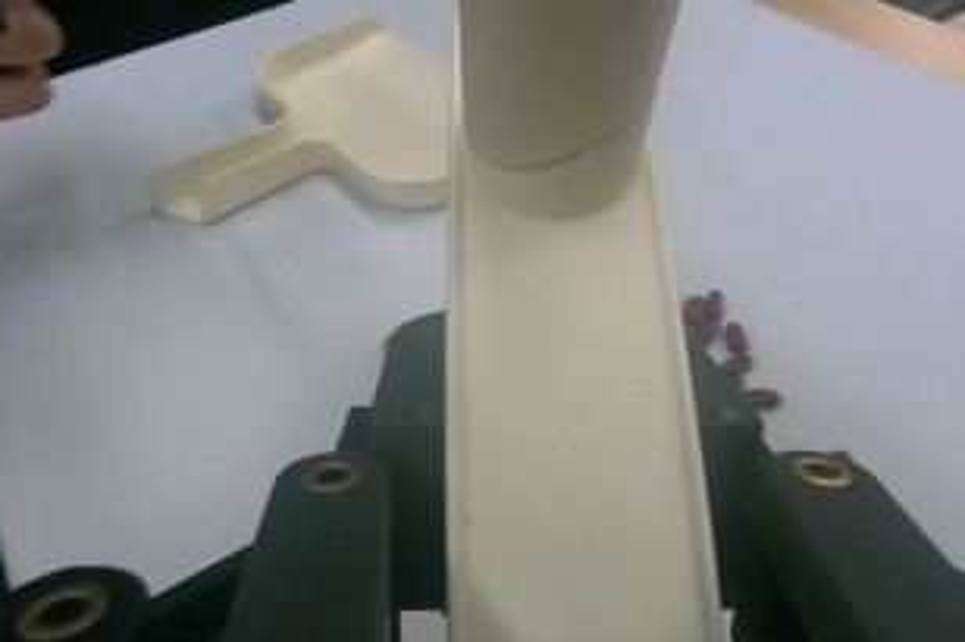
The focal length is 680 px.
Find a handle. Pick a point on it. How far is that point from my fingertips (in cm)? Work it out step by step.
Where the fingertips would meet: pixel (541, 415), depth: about 11.2 cm
Handle: pixel (224, 180), depth: about 32.3 cm
Ahead = object depth - fingertip depth = 32.3 - 11.2 = 21.1 cm
Right of the fingertips: about -13.4 cm
Down from the fingertips: about -9.9 cm
Total distance = sqrt(ahead^2 + right^2 + down^2) = sqrt(21.1^2 + (-13.4)^2 + (-9.9)^2) = 26.9 cm
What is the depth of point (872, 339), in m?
0.263
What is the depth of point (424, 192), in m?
0.319
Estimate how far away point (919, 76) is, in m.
0.376
